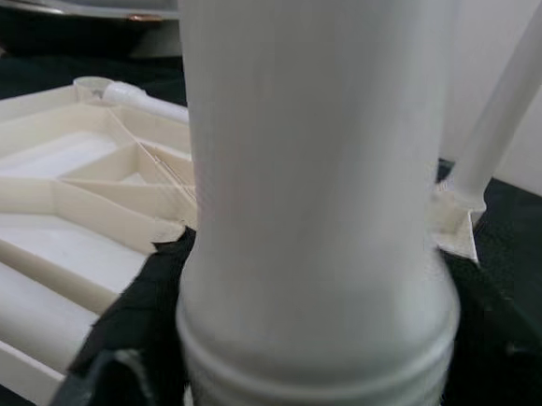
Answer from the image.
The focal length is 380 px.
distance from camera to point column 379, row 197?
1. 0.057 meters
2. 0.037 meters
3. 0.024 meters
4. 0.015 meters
1. 0.057 meters
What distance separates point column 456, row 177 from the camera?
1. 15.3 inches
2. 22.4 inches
1. 15.3 inches
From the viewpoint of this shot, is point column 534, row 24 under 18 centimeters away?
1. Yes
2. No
2. No
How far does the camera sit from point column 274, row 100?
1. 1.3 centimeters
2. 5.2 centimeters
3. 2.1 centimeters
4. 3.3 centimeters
2. 5.2 centimeters
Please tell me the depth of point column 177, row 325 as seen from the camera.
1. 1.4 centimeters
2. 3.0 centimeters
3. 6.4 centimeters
3. 6.4 centimeters
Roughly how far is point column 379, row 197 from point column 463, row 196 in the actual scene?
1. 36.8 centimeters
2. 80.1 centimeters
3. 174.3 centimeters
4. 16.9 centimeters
1. 36.8 centimeters
